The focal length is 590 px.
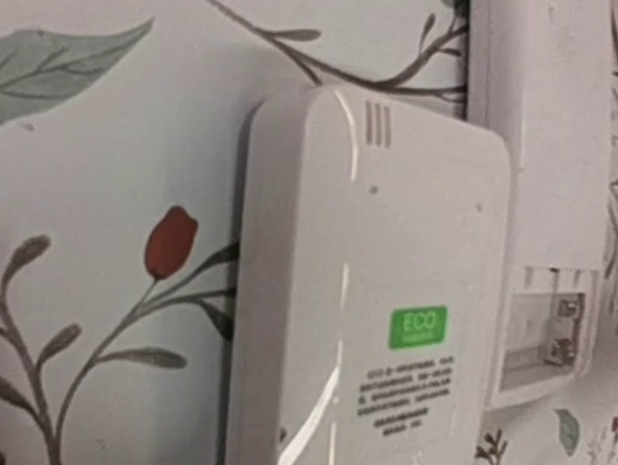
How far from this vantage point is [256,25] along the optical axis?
0.10 metres

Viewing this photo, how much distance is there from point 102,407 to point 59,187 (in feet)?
0.11

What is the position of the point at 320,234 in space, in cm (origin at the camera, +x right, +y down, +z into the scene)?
(0.2, 0.0, 8.4)

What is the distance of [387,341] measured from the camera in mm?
93

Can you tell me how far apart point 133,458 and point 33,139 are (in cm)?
5.1

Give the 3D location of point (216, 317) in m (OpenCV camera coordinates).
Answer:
(-0.015, 0.014, 0.094)

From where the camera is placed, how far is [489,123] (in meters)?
0.12

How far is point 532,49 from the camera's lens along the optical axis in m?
0.12

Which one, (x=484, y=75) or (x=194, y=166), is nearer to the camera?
(x=194, y=166)

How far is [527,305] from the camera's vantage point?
0.456 feet

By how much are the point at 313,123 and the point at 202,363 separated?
42 mm

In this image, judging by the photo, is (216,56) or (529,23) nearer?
(216,56)

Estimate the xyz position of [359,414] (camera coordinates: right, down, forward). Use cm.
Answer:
(0.8, 2.9, 9.1)

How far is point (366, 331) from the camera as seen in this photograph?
9.0cm

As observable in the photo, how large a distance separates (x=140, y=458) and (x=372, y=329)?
0.04 metres

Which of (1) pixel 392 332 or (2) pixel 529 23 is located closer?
(1) pixel 392 332

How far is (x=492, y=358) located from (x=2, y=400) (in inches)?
3.66

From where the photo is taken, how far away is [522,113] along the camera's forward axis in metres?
0.12

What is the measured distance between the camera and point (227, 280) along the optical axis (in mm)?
94

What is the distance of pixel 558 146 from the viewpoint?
12.7cm

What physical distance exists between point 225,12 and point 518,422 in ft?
0.45
